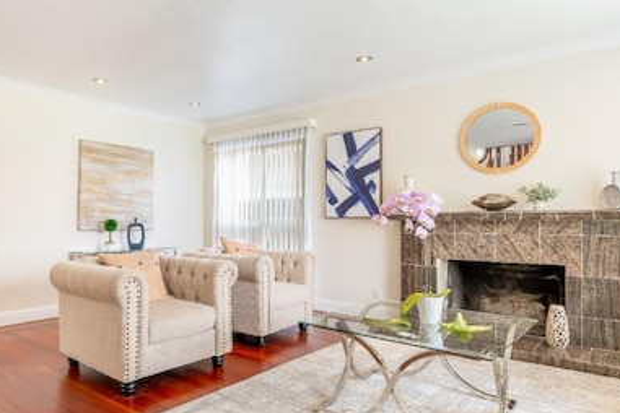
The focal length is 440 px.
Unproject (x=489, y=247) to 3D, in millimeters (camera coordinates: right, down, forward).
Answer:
(1490, 368, 4162)

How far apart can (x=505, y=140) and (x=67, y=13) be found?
3.74m

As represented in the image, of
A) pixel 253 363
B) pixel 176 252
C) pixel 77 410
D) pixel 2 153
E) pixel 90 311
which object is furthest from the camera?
pixel 176 252

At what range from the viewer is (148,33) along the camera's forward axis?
3.12 m

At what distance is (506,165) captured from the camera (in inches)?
169

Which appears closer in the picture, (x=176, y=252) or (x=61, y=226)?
(x=61, y=226)

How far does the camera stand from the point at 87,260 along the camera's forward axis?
126 inches

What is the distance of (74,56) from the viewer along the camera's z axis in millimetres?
3441

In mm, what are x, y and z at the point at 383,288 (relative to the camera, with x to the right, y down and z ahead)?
(710, 868, 4789)

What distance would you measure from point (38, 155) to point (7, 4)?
2.08m

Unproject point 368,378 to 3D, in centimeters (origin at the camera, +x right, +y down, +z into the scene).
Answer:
(36, 116, 304)

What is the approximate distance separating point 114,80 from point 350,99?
2.57 metres

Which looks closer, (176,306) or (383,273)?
(176,306)

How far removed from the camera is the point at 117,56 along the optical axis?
3.51 meters

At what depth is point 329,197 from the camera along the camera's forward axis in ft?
16.8

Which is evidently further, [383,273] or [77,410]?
[383,273]

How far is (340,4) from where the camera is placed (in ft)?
9.65

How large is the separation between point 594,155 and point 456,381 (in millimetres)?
2208

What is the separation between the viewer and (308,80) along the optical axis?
4535mm

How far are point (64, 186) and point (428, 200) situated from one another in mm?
3777

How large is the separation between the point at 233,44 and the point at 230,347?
7.77 ft

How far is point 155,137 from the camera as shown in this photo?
18.3 ft

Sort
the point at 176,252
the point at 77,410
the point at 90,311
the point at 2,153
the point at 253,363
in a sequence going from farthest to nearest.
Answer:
the point at 176,252 > the point at 2,153 > the point at 253,363 > the point at 90,311 > the point at 77,410
